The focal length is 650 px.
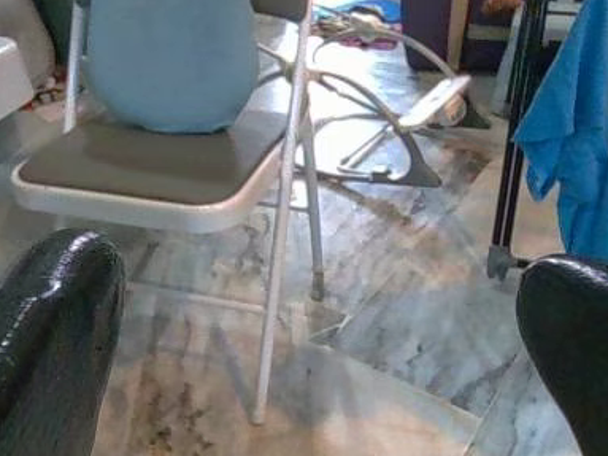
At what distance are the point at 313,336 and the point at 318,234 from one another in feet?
0.65

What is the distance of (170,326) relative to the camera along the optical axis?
117.7 cm

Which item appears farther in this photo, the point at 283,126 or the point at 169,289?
the point at 169,289

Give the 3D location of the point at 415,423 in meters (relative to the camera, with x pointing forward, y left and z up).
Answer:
(1.004, -0.172, -0.303)

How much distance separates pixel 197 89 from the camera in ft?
3.12

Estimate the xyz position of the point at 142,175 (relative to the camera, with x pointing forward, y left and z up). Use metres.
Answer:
(0.877, 0.219, 0.071)

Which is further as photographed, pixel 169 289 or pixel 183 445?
pixel 169 289

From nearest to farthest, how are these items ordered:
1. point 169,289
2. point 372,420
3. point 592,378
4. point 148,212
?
point 592,378 < point 148,212 < point 372,420 < point 169,289

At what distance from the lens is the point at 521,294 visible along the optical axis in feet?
0.34

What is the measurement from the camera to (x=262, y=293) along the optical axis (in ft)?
4.10

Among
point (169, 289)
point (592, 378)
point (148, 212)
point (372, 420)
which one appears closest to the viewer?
point (592, 378)

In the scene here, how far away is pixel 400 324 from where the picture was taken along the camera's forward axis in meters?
1.18

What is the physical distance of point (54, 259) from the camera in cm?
8.5

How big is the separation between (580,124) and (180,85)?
567 millimetres

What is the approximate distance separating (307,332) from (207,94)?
46.3 cm

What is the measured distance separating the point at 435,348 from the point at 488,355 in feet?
0.29

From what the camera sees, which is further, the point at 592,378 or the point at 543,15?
the point at 543,15

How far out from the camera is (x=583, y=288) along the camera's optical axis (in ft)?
0.29

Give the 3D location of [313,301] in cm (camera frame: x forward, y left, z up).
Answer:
(123.3, -1.8, -13.9)

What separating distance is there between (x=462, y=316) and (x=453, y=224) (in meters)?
0.30

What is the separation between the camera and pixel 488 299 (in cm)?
123.8

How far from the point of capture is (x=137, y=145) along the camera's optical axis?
3.118 ft

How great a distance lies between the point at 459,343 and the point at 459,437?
0.660 ft
